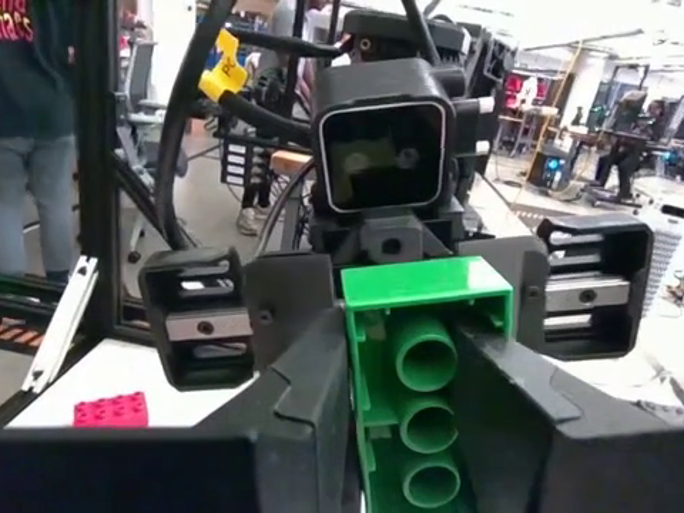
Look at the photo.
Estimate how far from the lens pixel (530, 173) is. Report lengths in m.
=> 4.679 meters
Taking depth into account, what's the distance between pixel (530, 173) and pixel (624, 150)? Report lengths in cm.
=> 88.0 centimeters
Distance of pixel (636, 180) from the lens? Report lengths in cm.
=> 445.9 centimeters
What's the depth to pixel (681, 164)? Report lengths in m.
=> 4.264 meters
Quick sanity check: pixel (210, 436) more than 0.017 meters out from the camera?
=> yes
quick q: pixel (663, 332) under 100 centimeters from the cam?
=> no
